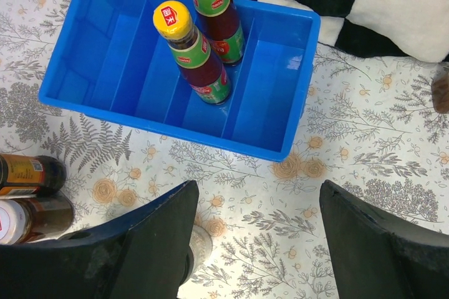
the yellow-capped sauce bottle at (25, 175) offset left or right of the gripper	31.7cm left.
the blue tray at (257, 121) depth along approach from the jaw tips	22.1cm.
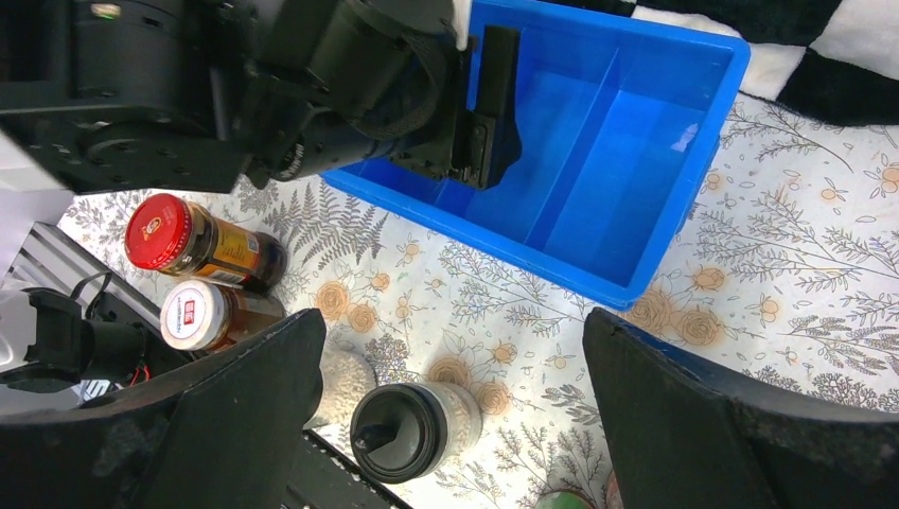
the blue tray at (629, 82) offset left or right of the gripper	15.2cm right.
the blue tray at (629, 82) depth along approach from the jaw tips	28.8cm.
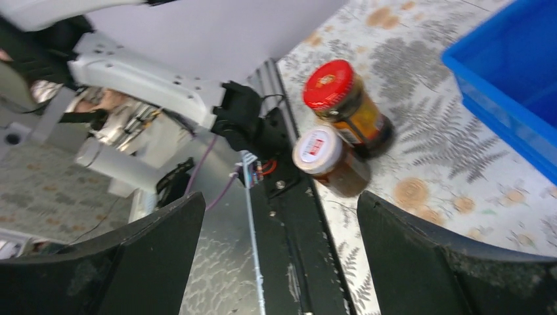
the white-lidded jar at (324, 157) offset left or right of the gripper	4.9cm right.
the white-lidded jar at (324, 157) depth along approach from the jaw tips	12.9cm.
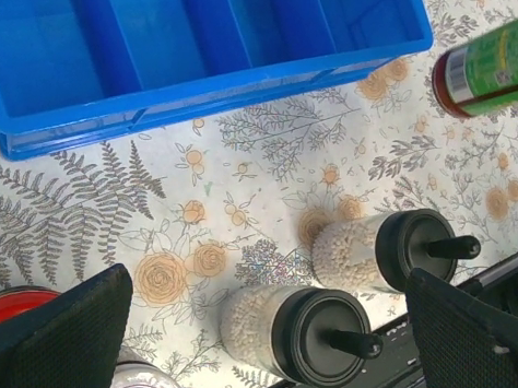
the blue tray at (118, 40) offset left or right of the gripper	10.0cm left.
the blue tray at (118, 40) depth along approach from the jaw tips	19.9cm.
